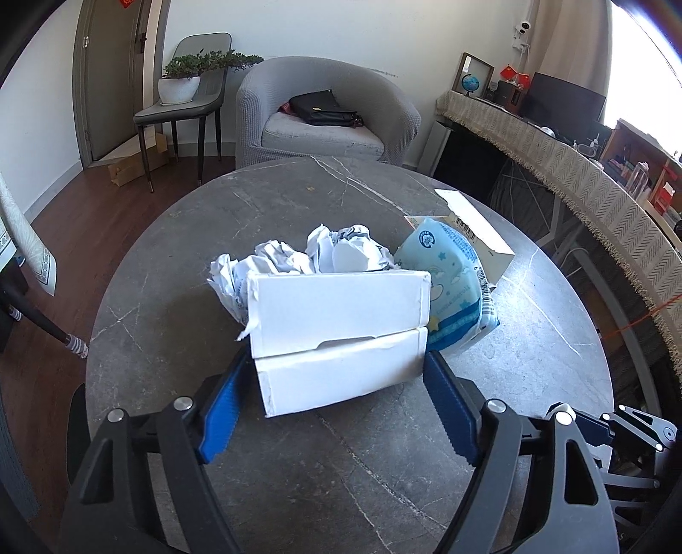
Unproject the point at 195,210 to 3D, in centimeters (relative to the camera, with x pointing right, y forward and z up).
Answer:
(-12.3, 19.6, 6.2)

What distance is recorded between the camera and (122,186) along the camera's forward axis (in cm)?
106.1

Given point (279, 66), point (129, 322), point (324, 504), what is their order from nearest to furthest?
point (324, 504)
point (129, 322)
point (279, 66)

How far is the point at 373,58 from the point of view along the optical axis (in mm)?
1062

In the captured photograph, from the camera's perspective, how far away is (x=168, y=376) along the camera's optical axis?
0.348 feet

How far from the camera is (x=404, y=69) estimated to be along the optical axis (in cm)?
111.2

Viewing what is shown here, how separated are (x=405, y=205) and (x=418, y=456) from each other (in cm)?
23.8

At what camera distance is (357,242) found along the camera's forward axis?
144 mm

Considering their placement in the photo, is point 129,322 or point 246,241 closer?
point 129,322

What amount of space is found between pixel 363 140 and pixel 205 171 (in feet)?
3.010

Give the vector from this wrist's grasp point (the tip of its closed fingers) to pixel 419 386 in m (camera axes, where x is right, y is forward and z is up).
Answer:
(0.045, 0.002, -0.023)

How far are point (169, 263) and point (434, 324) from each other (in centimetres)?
17.2

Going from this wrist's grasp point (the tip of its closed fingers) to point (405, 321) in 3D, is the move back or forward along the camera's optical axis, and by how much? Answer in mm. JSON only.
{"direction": "back", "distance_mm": 20}

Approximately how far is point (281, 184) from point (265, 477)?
0.805 feet

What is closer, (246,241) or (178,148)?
(246,241)

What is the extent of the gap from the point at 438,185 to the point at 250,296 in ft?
1.109

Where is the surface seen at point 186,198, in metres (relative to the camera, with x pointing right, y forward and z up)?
(-0.141, 0.204, 0.077)

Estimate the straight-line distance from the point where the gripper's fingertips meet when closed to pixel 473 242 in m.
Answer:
0.103

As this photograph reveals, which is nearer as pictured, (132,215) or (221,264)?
(221,264)

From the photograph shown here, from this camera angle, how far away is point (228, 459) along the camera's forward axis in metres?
0.089

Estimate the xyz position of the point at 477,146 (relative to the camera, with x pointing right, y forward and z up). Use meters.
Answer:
(0.807, 1.223, 0.791)

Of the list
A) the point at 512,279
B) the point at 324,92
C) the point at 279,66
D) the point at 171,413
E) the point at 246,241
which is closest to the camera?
the point at 171,413

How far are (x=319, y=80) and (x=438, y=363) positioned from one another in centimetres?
145.8

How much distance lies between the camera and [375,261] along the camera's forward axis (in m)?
0.139

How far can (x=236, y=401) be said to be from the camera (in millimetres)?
89

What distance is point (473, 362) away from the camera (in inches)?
5.88

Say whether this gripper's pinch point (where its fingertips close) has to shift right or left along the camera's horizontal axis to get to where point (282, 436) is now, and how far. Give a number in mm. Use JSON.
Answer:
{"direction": "left", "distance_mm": 25}
